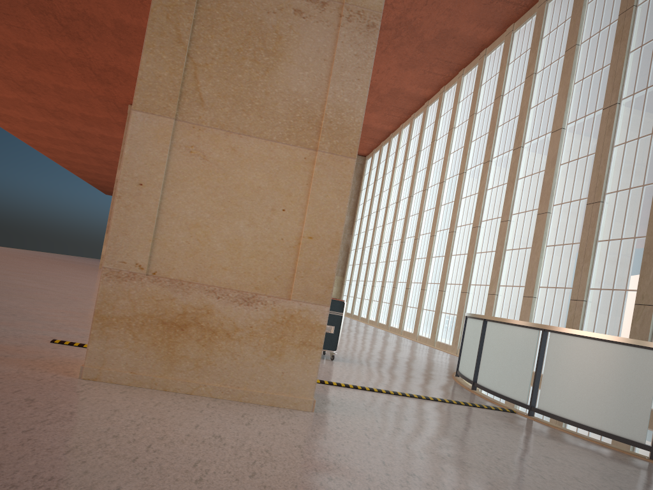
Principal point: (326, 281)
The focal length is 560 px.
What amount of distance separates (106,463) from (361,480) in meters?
2.21

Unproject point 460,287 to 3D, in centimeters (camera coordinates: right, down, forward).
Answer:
(730, 29, 3067)

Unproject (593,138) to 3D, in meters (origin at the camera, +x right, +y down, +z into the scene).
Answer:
(9.93, -5.33, 21.00)

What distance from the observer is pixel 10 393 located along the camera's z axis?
19.5 ft

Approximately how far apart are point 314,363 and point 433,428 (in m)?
1.98

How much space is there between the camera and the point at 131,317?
24.0ft

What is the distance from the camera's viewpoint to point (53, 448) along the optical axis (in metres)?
4.58

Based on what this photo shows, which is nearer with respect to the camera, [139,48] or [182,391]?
[182,391]

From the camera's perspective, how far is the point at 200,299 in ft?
24.5

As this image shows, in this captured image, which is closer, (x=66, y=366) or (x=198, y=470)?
(x=198, y=470)

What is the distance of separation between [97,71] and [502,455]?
52.6 meters

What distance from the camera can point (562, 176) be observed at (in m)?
22.6

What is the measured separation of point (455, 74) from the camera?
1466 inches

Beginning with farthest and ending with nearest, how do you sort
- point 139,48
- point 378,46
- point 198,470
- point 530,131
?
point 139,48, point 378,46, point 530,131, point 198,470

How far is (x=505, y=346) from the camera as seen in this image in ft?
38.8

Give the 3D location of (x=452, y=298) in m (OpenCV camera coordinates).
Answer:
(7.02, 0.94, 31.46)

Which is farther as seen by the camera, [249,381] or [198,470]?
[249,381]

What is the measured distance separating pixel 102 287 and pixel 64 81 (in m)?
56.0

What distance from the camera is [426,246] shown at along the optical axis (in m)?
37.5

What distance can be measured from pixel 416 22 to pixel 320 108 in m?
27.1

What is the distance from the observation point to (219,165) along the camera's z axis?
24.6 feet

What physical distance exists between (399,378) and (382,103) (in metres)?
36.3

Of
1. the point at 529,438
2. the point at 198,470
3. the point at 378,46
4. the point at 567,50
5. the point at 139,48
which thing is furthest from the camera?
the point at 139,48
